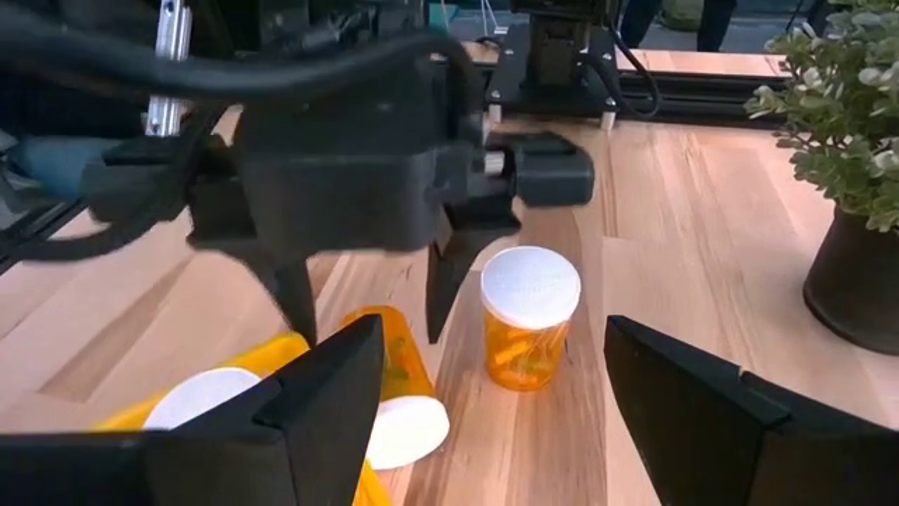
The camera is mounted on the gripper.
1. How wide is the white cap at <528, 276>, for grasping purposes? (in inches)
About 1.7 inches.
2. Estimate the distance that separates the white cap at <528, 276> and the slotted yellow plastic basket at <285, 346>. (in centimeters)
About 11.1 centimeters.
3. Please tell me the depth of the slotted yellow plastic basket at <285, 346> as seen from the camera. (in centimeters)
About 19.6 centimeters.
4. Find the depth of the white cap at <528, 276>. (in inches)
About 8.2 inches.
